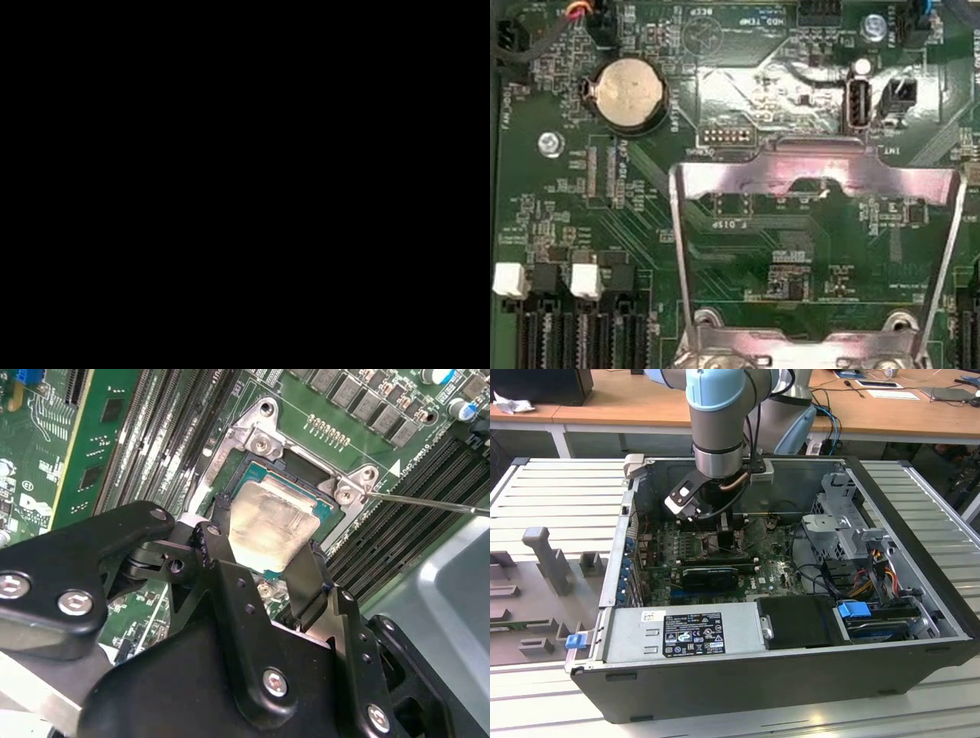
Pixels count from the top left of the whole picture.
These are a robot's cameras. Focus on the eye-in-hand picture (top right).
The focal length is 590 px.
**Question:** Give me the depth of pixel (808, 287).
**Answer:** Approximately 6.5 inches.

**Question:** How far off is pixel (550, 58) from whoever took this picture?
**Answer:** Approximately 7.2 inches.

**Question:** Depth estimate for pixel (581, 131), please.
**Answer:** Approximately 7.0 inches.

